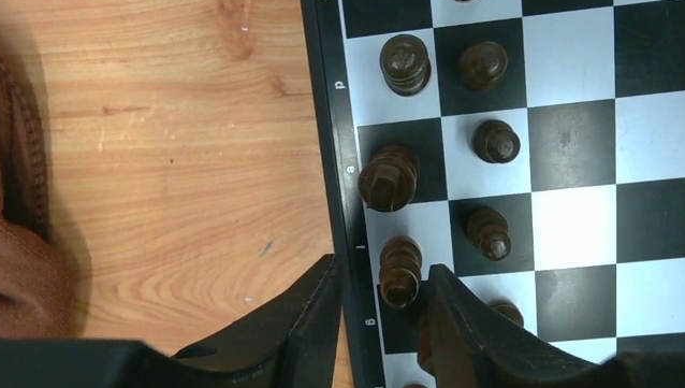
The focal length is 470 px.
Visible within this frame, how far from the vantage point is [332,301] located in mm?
130

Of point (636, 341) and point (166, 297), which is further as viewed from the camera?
point (166, 297)

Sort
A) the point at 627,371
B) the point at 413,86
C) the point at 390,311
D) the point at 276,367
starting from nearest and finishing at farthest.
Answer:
the point at 627,371 → the point at 276,367 → the point at 413,86 → the point at 390,311

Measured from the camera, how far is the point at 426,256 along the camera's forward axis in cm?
18.1

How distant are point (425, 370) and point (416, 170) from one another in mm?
83

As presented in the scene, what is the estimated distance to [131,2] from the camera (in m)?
0.198

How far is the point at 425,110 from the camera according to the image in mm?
171

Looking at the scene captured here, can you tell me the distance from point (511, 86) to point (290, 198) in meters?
0.100

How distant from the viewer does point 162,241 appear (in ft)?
0.705

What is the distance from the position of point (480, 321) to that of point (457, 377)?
0.46 inches

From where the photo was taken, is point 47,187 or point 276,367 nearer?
point 276,367

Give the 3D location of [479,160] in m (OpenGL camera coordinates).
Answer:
(0.052, 0.012, -0.171)

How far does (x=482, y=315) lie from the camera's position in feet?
0.308

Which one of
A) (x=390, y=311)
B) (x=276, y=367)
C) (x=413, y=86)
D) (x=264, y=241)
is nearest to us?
(x=276, y=367)

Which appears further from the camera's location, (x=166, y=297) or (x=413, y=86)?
(x=166, y=297)

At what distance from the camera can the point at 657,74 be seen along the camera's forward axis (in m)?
0.156

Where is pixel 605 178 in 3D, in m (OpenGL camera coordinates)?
(0.098, 0.006, -0.165)

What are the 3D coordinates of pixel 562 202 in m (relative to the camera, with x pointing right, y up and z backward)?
(0.084, -0.003, -0.169)

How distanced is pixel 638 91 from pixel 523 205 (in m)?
0.057

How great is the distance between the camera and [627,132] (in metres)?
0.161

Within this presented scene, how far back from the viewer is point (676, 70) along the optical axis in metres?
0.155

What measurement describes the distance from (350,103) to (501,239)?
2.92 inches

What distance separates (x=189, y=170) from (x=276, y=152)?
0.040 metres
